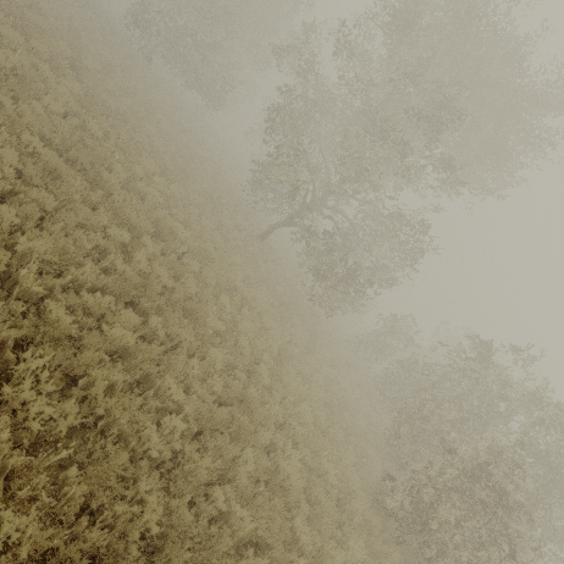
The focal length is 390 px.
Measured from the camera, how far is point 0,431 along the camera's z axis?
13.8 ft

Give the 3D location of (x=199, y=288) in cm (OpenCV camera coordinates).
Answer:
(-220, 14, 1058)

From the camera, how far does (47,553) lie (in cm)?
422

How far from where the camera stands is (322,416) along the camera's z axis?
12153 mm

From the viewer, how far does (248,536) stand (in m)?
6.37

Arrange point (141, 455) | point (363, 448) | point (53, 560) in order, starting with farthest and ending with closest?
point (363, 448)
point (141, 455)
point (53, 560)

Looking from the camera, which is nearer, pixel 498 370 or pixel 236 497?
pixel 236 497

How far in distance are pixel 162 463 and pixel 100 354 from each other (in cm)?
191

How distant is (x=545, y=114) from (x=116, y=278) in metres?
17.4

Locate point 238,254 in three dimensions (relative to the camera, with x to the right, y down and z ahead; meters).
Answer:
(-1.83, -1.23, 16.67)

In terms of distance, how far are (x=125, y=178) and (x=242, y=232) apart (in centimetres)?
733

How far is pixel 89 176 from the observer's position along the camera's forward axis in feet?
31.5

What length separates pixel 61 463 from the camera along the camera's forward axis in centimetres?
493

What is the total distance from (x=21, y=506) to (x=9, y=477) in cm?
32

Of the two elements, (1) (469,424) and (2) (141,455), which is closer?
(2) (141,455)

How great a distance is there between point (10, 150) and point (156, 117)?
562 inches

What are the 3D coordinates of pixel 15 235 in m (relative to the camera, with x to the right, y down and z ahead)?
(-4.20, -0.77, 6.25)

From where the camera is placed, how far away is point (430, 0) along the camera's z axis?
48.6 ft

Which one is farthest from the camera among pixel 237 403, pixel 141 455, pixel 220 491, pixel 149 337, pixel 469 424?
pixel 469 424

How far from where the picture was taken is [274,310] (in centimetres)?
1472

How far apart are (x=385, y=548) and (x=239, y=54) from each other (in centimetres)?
3155

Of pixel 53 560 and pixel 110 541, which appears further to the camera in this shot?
pixel 110 541

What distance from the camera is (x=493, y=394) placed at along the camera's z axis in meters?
15.1
